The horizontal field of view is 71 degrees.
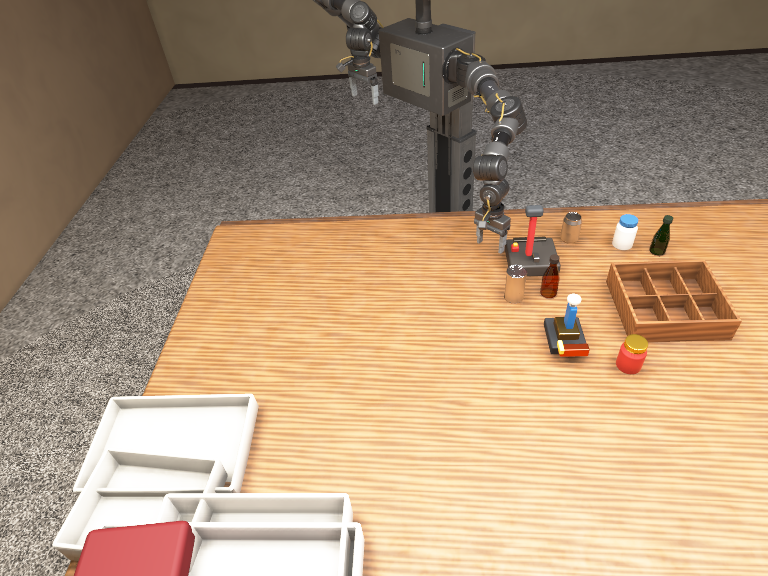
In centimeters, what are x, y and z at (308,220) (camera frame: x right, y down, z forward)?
(-29.4, -26.3, 211.0)

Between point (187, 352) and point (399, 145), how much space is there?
3020 mm

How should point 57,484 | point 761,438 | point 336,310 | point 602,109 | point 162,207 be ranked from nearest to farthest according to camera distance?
point 761,438
point 336,310
point 57,484
point 162,207
point 602,109

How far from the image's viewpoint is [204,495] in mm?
1214

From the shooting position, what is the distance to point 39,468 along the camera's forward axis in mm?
2402

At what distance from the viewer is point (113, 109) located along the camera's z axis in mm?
4416

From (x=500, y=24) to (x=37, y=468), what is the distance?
4.942 m

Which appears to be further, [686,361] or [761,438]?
[686,361]

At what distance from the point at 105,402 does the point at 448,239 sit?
6.170 ft

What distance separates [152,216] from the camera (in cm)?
380.0

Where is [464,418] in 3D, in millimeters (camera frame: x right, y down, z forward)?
(210, 340, 1412)

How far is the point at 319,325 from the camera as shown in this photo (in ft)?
5.559

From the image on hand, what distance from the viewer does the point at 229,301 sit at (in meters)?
1.806

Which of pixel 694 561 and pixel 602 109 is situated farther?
pixel 602 109

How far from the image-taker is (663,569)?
1116mm

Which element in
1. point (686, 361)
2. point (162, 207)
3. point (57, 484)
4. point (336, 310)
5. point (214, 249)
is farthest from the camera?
point (162, 207)

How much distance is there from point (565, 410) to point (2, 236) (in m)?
3.336

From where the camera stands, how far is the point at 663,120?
4245mm

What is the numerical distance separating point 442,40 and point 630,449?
154.9cm

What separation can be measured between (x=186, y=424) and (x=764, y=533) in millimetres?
1379

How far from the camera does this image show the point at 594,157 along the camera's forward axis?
392.8 cm

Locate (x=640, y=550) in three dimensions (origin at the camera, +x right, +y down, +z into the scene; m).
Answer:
(0.543, 0.555, 1.146)
